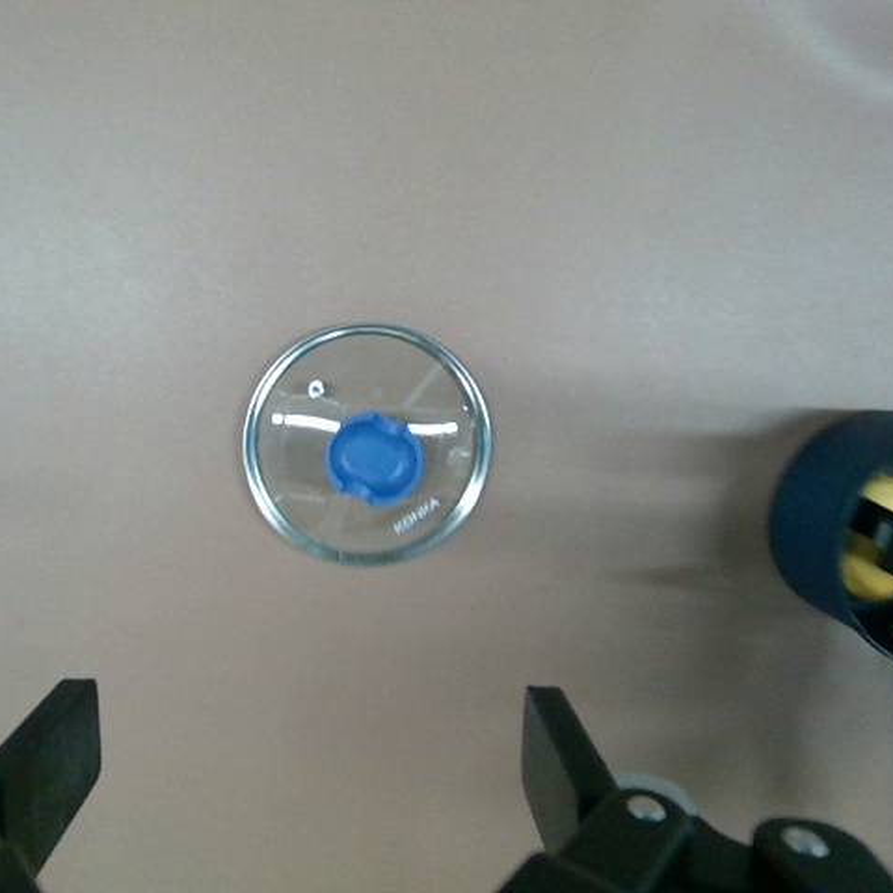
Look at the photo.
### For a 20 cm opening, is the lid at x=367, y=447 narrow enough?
yes

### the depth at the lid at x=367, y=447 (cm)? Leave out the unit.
45.3

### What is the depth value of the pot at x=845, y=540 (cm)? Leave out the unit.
49.3

